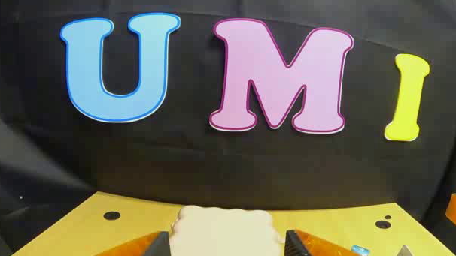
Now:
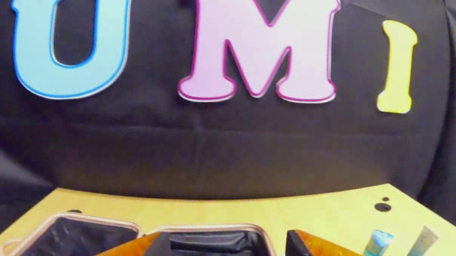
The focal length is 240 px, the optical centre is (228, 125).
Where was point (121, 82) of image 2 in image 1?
[161, 112]
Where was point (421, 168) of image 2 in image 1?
[427, 190]
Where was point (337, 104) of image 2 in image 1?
[346, 134]
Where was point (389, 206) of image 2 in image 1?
[389, 224]
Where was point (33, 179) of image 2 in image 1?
[76, 183]
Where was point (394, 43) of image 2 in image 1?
[405, 76]
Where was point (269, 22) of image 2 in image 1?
[287, 63]
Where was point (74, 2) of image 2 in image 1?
[118, 39]
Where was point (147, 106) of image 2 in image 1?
[183, 131]
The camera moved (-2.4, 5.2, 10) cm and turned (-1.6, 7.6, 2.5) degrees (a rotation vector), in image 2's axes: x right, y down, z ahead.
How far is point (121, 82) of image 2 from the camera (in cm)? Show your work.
In image 1: (161, 112)
Lens distortion: too large to triangulate
Depth ~ 45.2 cm
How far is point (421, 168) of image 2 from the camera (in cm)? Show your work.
In image 1: (427, 190)
Lens distortion: too large to triangulate
Depth ~ 65.8 cm
